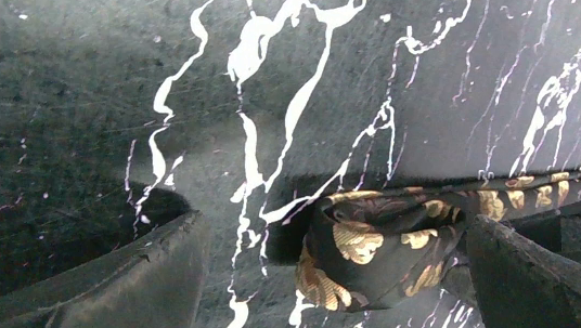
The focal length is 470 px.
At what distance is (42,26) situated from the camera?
0.110 meters

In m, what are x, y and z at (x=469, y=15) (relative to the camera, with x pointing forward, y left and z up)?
(0.198, -0.079, 0.065)

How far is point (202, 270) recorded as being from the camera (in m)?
0.148

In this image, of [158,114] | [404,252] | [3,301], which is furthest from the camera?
[404,252]

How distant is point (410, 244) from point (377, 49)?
7.5 centimetres

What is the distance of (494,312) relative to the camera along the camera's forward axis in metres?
0.117

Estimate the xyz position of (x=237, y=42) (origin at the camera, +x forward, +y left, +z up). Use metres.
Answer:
(0.140, 0.015, 0.035)

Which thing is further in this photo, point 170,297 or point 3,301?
point 170,297

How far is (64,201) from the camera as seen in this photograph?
0.130 meters

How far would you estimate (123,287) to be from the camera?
0.312ft

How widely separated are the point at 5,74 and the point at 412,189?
169 millimetres

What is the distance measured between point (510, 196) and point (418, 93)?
4.54 inches

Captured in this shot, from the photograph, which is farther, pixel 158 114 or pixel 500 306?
pixel 158 114

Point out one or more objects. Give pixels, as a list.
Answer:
- gold-spotted tie [381, 248]

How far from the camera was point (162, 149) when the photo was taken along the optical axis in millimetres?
140

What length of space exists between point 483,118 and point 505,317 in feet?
0.510

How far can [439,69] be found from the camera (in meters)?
0.202

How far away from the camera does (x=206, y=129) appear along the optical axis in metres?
0.146
